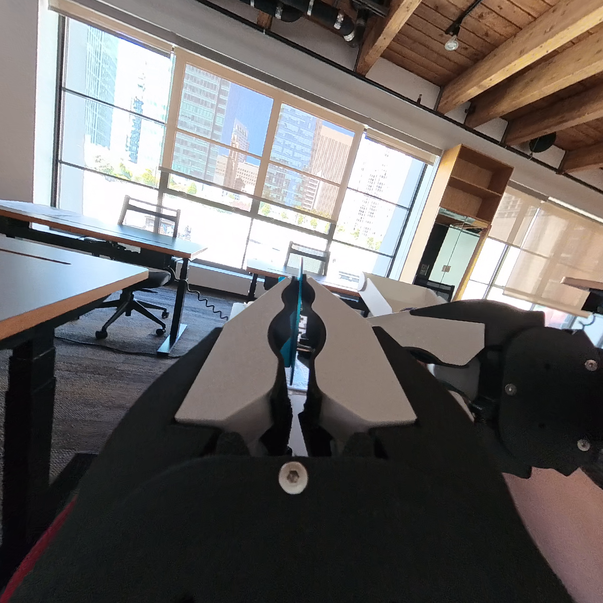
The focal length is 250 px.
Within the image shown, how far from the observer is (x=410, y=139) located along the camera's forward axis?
3523 millimetres

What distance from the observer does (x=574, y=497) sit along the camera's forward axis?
19.4 cm

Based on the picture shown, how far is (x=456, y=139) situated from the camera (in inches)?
141.56

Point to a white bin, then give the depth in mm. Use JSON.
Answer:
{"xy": [408, 293], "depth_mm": 1060}

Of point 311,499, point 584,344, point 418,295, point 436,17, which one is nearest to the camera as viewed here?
point 311,499

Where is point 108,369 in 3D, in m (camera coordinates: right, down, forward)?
(-1.129, 0.398, 1.483)

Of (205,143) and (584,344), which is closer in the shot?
(584,344)

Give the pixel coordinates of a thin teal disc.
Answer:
[295, 329]

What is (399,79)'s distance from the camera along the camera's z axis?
3.30 m

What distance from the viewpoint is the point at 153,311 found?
2.46 meters

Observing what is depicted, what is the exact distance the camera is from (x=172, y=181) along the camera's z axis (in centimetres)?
338.8

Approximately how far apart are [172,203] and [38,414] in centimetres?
349.4

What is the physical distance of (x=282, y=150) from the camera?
139.24 inches

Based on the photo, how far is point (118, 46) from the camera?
291.8 cm

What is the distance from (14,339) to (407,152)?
4387 millimetres

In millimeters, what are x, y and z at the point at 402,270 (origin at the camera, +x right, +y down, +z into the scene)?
(1605, -493, 4035)

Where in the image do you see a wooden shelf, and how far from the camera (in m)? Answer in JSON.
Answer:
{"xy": [469, 186], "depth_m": 3.626}

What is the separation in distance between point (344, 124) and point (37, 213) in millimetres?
3526

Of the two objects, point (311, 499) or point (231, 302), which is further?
point (231, 302)

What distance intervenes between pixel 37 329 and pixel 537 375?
2.440 ft
